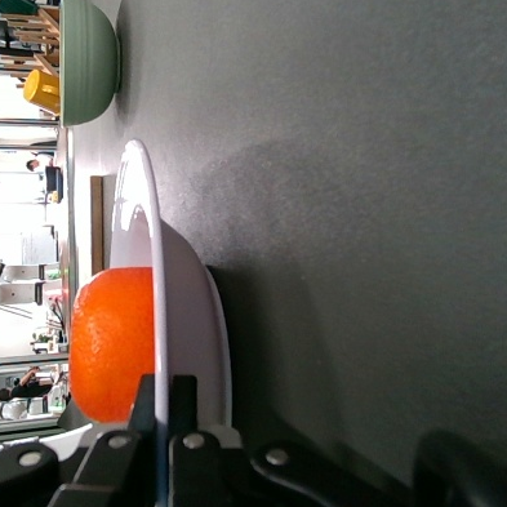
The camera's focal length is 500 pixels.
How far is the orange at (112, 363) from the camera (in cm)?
19.3
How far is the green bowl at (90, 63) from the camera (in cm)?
47.9
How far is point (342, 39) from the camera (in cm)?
12.6
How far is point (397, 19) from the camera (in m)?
0.106
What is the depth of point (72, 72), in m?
0.467
